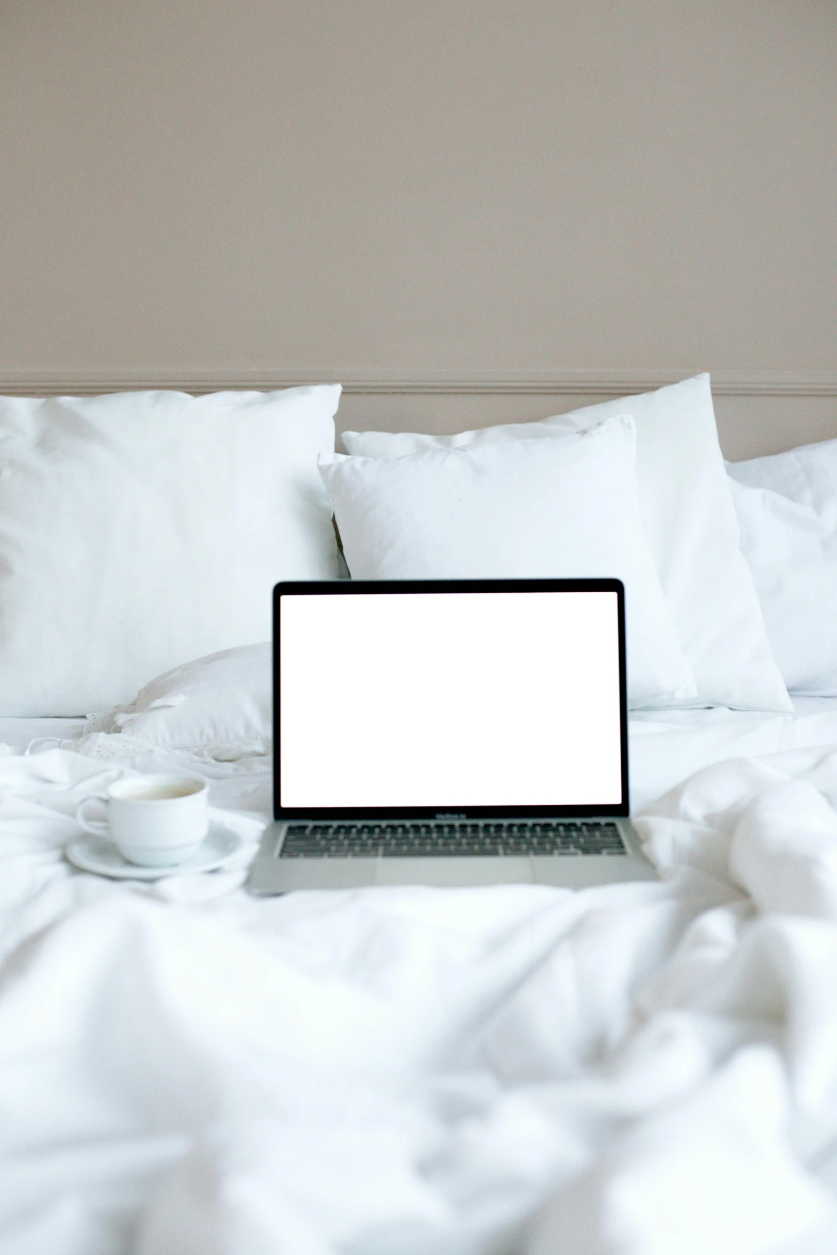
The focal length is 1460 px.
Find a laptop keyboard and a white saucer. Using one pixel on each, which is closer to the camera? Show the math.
Laptop keyboard: at (451, 840), depth: about 121.3 cm
White saucer: at (124, 870), depth: about 110.2 cm
Comparison: 110.2 < 121.3
Closer: white saucer
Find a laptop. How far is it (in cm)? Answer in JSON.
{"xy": [447, 734], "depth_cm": 127.0}
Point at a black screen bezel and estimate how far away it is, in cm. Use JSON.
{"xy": [447, 587], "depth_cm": 129.8}
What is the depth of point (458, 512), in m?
1.729
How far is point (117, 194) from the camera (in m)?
2.287
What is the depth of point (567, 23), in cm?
227.8
